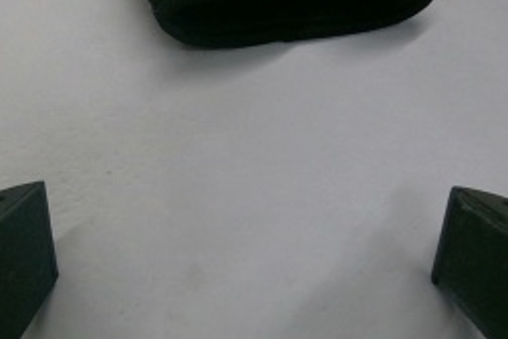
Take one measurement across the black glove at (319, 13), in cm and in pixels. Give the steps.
Actual span: about 8.4 cm
Opposite edges: (154, 13), (418, 13)
Span in the image = 418 - 154 = 264 px
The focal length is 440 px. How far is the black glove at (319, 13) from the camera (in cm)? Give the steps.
Distance from the camera = focal length * actual span / span in the image = 440 * 8.4 / 264 = 14.0 cm
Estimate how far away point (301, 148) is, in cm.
11.7
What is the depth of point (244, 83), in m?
0.13
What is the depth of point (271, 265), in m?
0.10
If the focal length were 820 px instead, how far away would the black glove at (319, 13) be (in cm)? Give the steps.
Distance from the camera = focal length * actual span / span in the image = 820 * 8.4 / 264 = 26.1 cm
